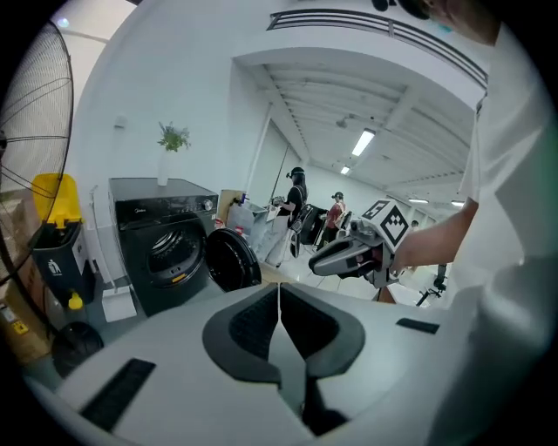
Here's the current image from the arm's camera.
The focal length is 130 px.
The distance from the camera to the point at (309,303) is seven centimetres.
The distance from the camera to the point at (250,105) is one hundred fifty-eight centimetres.
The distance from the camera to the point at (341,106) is one hundred sixty-two centimetres.
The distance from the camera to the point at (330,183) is five hundred five centimetres.
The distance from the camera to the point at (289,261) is two hundred fifty-two centimetres.
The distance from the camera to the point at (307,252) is three hundred twelve centimetres.
